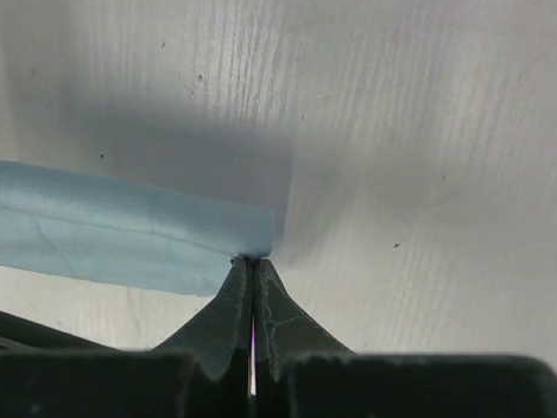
Operator: Is point column 156, row 56 less than 12 cm away from where the picture was taken? (Y/N)
Robot: N
Operator: Which is closer to the camera if you compare point column 293, row 233 and point column 533, row 42?
Robot: point column 533, row 42
Operator: Tell me the distance from the camera to point column 448, row 291. (Unit: centimetres) Leave out the unit.
Robot: 19.8
Operator: From where the camera sits, does point column 535, row 347 lie nearer than point column 454, row 398? (Y/N)
Robot: N
Operator: Along the viewing direction, how far away is point column 202, row 81, in centimetres? Leave out the unit.
Robot: 19.4
Operator: Can you measure point column 202, row 81 to point column 293, row 233, in centimetres? Leave out the unit.
Robot: 7.6
